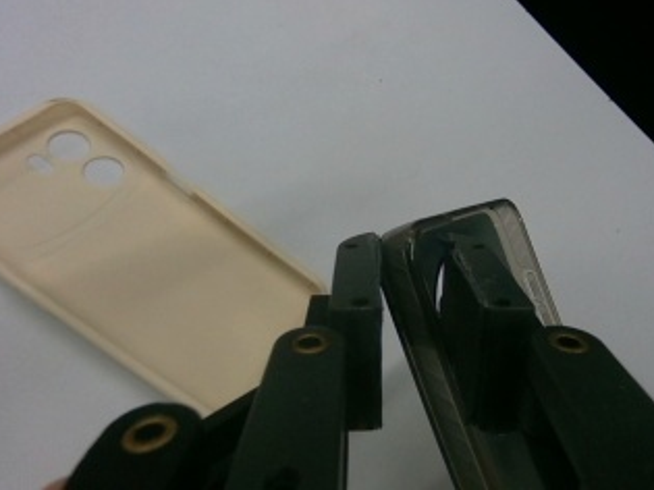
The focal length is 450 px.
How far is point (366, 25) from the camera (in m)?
0.347
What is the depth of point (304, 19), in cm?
32.5
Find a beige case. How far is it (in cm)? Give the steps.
Location: (63, 204)
Endpoints: (63, 320), (173, 174)
Span in the image = sqrt((173 - 63)^2 + (320 - 174)^2) = 183 px
Physical span ≈ 8.4 cm
Depth = focal length * physical span / span in the image = 450 * 8.4 / 183 = 20.7 cm
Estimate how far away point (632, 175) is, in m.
0.382
